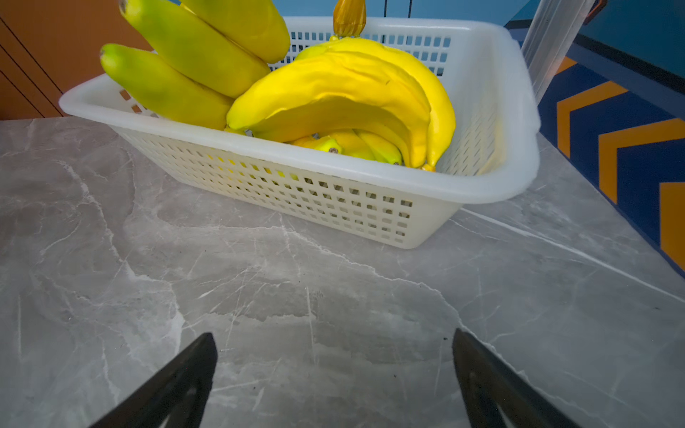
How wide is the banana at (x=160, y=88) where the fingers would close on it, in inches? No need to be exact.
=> around 1 in
